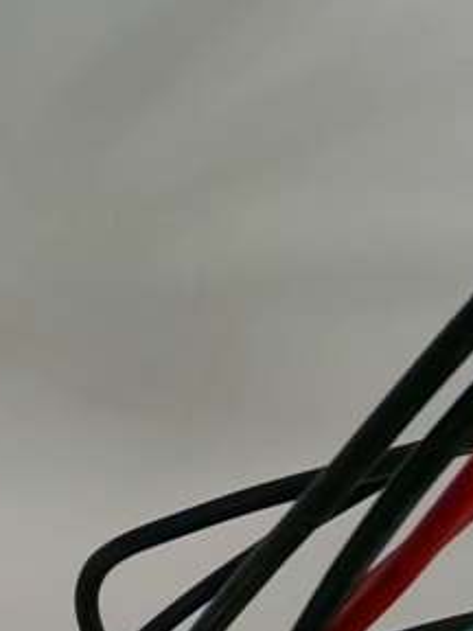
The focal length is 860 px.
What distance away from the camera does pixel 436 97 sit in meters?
0.131

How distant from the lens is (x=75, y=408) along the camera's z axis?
0.568 ft

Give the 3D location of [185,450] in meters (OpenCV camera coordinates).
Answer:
(-0.010, 0.028, 0.173)

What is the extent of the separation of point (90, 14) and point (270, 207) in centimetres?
4.0

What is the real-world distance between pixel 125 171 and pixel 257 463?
63mm

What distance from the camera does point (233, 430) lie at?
0.168 meters

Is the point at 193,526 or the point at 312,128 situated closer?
the point at 312,128

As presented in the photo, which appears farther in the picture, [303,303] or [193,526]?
[193,526]

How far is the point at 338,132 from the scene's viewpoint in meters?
0.136

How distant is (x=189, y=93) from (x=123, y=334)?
1.84 inches

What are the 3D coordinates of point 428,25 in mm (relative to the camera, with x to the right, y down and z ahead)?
(25, -39, 126)

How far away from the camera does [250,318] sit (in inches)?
6.08

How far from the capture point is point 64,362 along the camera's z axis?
16.8 centimetres

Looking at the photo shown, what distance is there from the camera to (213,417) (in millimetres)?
167

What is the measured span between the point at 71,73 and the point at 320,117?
0.130 feet

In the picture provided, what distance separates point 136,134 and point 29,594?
0.124 meters

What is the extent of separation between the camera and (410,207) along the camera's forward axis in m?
0.139

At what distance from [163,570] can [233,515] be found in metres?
0.026

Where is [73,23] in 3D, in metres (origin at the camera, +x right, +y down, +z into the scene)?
(-0.025, -0.044, 0.135)

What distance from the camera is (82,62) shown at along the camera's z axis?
5.43 inches
